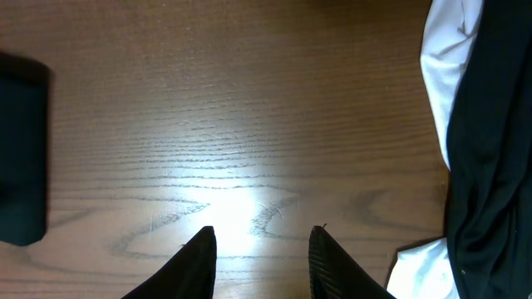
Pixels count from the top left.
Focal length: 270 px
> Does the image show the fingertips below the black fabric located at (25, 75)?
Yes.
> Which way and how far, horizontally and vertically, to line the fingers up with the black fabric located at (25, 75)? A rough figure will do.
Jog 19 centimetres to the left and 4 centimetres up.
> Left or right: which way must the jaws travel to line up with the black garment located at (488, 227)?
Right!
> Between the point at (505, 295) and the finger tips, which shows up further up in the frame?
The finger tips are further up in the frame.
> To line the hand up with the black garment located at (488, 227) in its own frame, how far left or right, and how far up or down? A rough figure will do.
To center the black garment located at (488, 227) on the tool axis, the gripper moves 20 centimetres to the right and 10 centimetres down.
